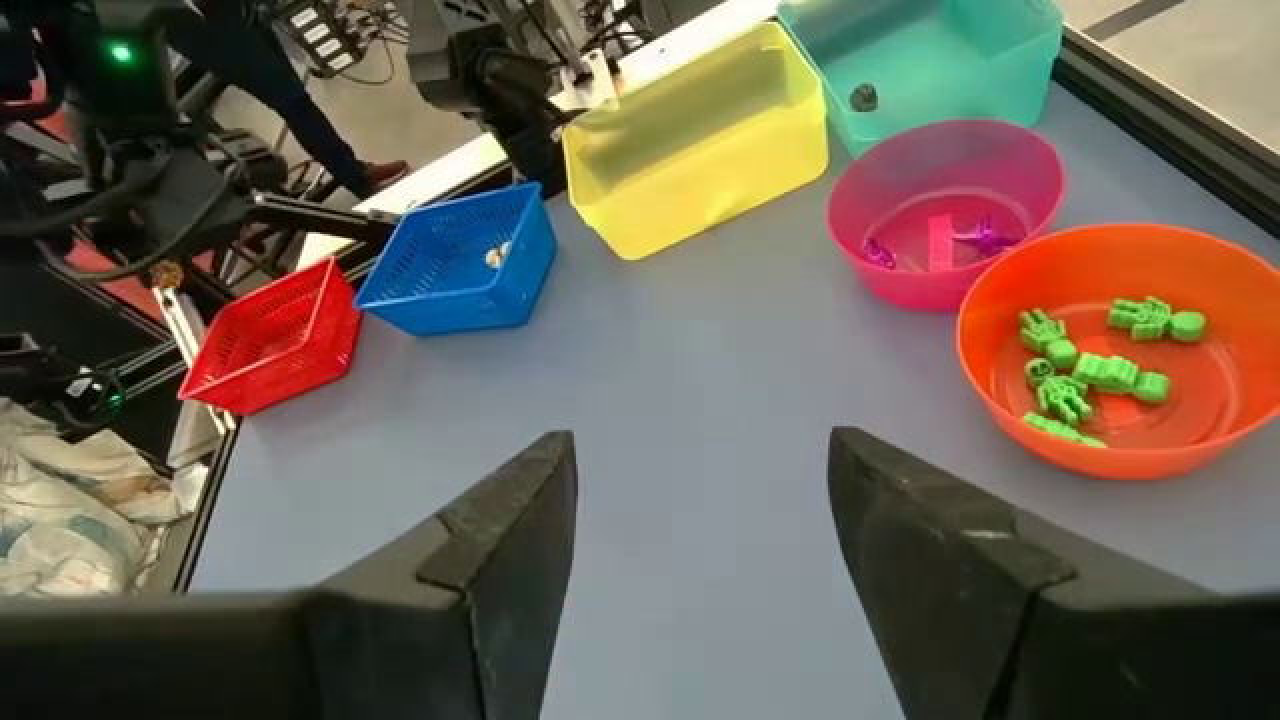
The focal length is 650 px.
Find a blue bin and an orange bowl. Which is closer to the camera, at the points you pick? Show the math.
Blue bin: pixel (447, 249), depth ≈ 59.7 cm
Orange bowl: pixel (1087, 267), depth ≈ 30.6 cm
Compare the depths: 30.6 < 59.7
Closer to the camera: orange bowl
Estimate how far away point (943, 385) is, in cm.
33.0
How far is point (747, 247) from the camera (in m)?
0.452
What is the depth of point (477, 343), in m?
0.524
